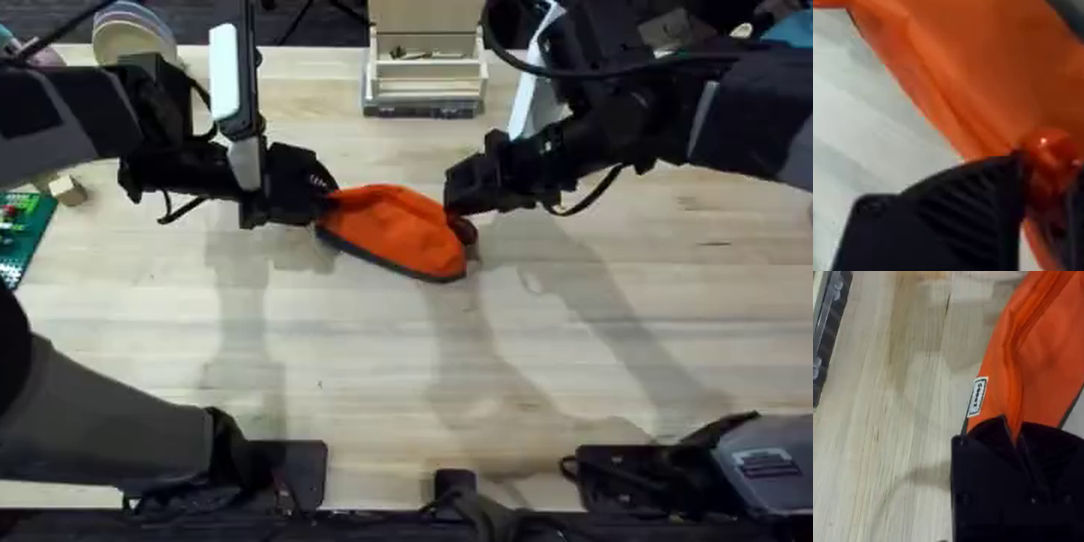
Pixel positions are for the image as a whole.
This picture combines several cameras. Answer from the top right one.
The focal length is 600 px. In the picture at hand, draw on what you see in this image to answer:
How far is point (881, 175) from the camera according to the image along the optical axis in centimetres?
40.2

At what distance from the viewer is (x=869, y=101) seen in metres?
0.390

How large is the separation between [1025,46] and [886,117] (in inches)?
7.02

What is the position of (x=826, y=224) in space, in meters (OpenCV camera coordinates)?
(-0.087, 0.064, 0.459)

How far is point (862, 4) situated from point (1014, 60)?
64 millimetres

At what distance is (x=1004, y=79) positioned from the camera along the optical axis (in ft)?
0.700

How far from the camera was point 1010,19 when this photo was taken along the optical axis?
8.87 inches

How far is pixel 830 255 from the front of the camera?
1.533 feet

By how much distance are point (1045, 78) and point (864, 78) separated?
0.633 ft

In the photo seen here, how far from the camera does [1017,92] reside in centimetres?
21.1

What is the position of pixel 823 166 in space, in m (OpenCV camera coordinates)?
(-0.086, 0.022, 0.442)

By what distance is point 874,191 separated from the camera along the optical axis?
0.412m

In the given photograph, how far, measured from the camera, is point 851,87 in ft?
1.306
